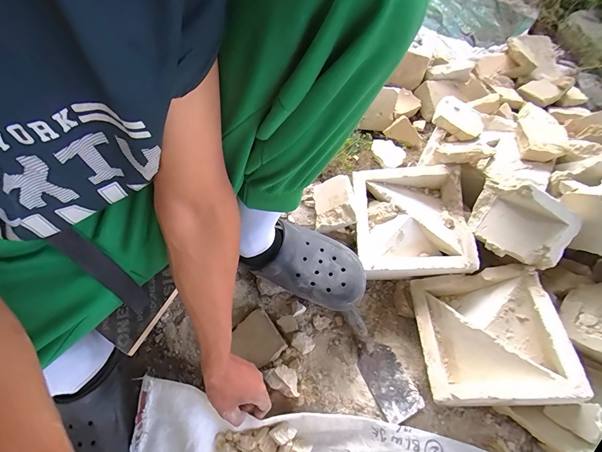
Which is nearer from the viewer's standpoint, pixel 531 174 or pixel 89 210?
pixel 89 210

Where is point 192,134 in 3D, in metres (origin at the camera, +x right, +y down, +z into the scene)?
(-0.084, -0.071, 0.238)

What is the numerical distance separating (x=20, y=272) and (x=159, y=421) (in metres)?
0.326

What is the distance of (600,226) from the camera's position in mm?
474

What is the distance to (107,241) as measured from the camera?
34.5 cm

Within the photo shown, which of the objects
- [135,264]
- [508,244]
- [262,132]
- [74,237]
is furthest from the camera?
[508,244]

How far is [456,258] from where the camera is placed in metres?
0.533

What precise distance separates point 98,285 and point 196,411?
277mm

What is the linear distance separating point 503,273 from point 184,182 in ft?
1.743

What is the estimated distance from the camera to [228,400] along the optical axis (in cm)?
42.6

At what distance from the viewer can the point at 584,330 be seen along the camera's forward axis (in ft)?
1.593

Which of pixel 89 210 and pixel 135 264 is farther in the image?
pixel 135 264

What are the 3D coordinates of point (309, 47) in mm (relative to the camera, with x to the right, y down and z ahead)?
(5, -112, 195)

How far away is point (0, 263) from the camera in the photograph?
31.9 cm

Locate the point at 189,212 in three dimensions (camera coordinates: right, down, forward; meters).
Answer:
(-0.105, -0.013, 0.292)

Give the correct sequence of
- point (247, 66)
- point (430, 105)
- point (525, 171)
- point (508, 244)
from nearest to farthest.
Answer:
point (247, 66)
point (508, 244)
point (525, 171)
point (430, 105)

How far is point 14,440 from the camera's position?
0.720ft

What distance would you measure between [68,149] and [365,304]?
533 mm

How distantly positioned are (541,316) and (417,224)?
0.743 feet

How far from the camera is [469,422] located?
53.6 cm

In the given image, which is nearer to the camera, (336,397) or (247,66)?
(247,66)

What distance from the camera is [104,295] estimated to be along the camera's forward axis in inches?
13.97

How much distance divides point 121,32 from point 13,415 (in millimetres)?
276
